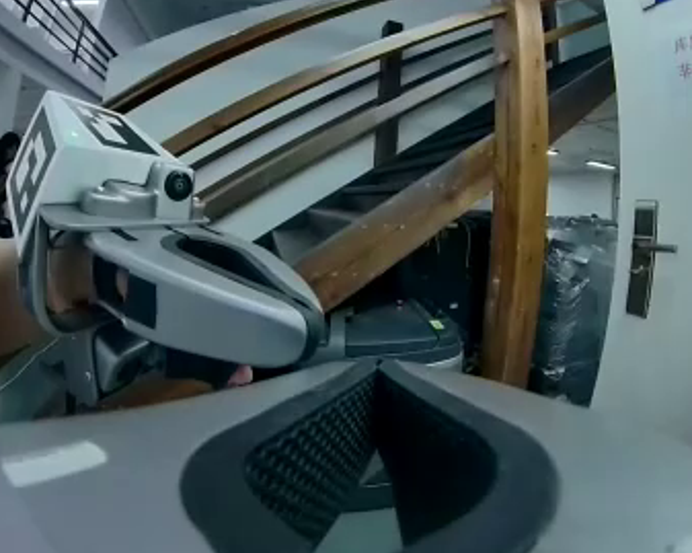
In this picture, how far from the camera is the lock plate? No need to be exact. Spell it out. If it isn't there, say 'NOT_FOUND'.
sixty-nine centimetres
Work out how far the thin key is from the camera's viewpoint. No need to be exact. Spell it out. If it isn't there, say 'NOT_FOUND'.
NOT_FOUND
